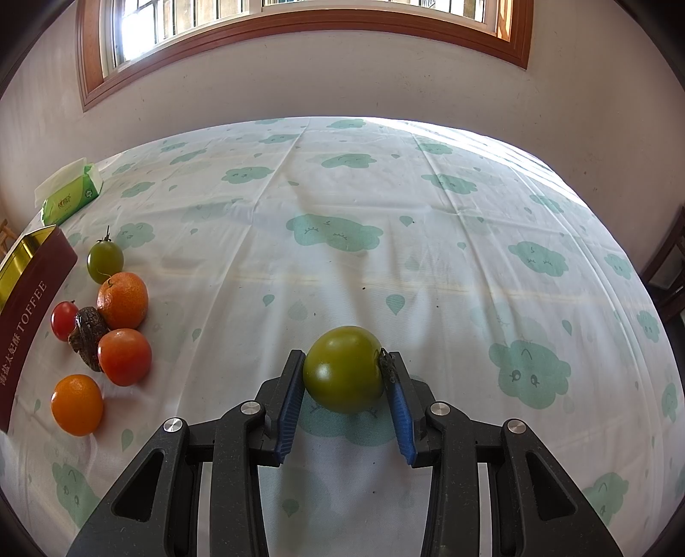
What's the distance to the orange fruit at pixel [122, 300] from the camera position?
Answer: 0.119 m.
